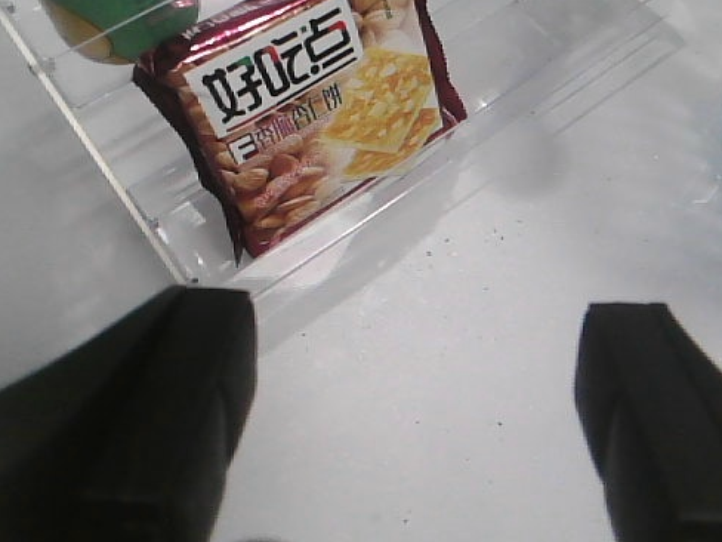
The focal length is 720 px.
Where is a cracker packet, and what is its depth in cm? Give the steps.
Pixel: (306, 92)
Edge pixels: (192, 159), (430, 24)
Apparent size = sqrt((430 - 192)^2 + (159 - 24)^2) = 274 px
Physical size: about 13.3 cm
Distance = focal length * physical size / apparent size = 720 * 13.3 / 274 = 34.9 cm
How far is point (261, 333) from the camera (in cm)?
36.5
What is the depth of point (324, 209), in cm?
37.4
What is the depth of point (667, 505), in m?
0.074
